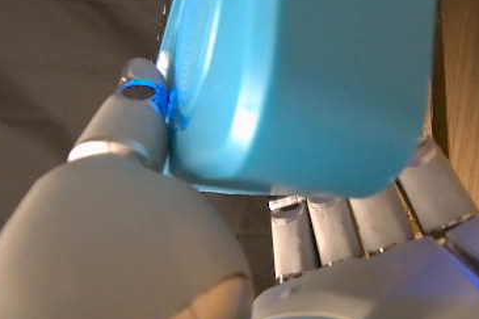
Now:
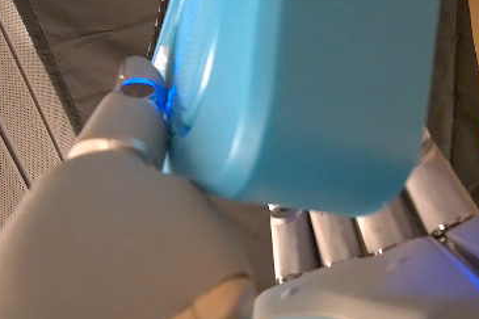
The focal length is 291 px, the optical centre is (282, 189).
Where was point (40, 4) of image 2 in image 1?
out of view
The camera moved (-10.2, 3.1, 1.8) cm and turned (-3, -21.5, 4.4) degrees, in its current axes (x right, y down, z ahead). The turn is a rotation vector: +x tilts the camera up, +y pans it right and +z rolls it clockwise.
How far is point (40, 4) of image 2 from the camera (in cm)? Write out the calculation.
Match in image 1: out of view, so can't triangulate
Depth by eye ≈ 56.0 cm
